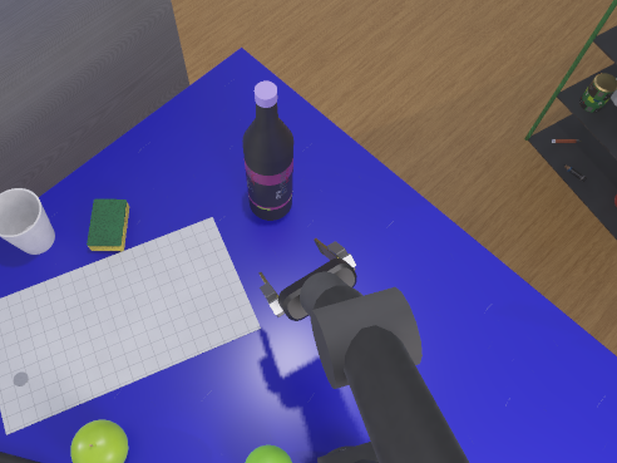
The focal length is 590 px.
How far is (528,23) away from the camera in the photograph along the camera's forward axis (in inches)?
99.07

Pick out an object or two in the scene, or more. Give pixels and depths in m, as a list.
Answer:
- bottle (268,157): 0.855 m
- sponge (108,225): 0.983 m
- cup (19,217): 0.977 m

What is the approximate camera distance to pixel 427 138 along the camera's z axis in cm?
225.5

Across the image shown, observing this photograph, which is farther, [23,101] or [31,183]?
[31,183]

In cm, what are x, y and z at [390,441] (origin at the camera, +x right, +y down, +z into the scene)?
(6.1, 15.5, 43.7)

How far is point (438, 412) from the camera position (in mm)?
462

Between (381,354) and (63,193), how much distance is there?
29.29 inches

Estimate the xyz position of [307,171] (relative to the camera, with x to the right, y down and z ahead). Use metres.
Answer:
(-0.002, -0.108, 1.074)

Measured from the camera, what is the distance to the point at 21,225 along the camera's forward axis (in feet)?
3.25

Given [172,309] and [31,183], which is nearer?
[172,309]

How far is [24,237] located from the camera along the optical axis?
90.8 centimetres

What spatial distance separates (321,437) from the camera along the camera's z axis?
876 millimetres

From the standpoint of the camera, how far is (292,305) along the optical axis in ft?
2.29

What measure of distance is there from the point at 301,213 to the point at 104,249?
1.117ft

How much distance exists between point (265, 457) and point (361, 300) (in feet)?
1.15

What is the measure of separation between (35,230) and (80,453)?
352 millimetres

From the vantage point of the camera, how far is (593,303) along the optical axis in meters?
2.00

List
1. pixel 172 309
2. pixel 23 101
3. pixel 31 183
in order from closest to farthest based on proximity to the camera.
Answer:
pixel 172 309 < pixel 23 101 < pixel 31 183
